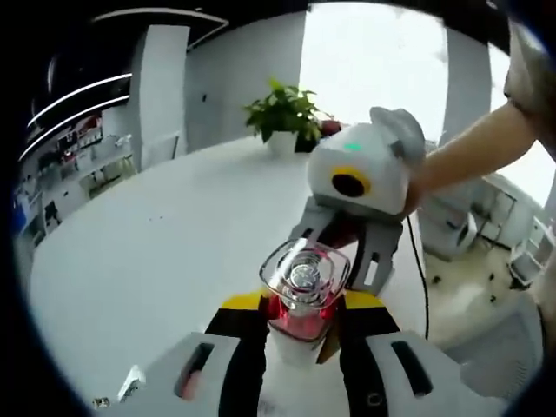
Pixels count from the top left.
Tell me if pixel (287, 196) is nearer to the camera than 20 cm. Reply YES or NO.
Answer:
NO
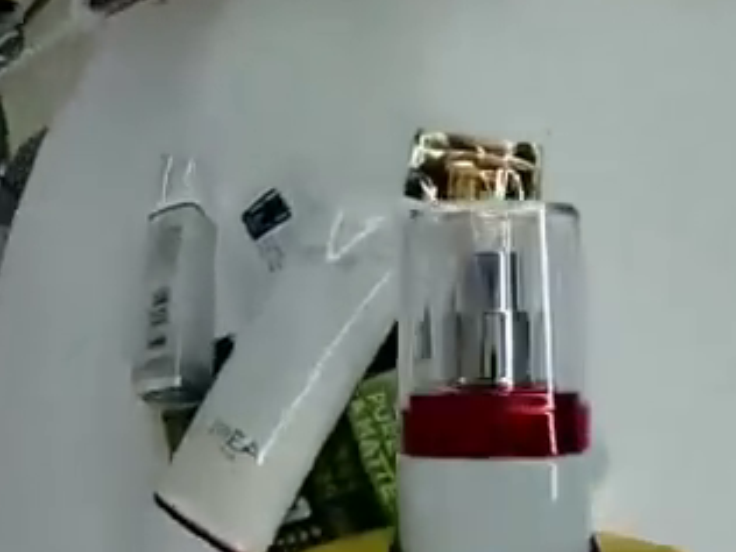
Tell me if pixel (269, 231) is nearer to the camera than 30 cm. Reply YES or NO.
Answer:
YES
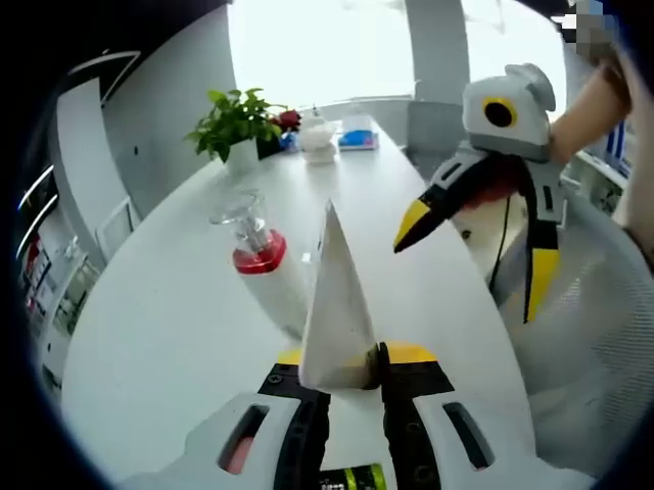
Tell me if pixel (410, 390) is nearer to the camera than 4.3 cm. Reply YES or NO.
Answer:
NO
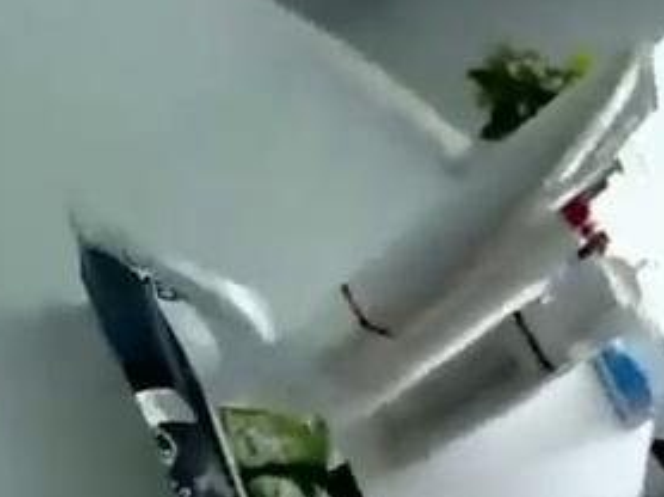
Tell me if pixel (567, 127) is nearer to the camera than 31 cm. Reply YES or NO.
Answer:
YES
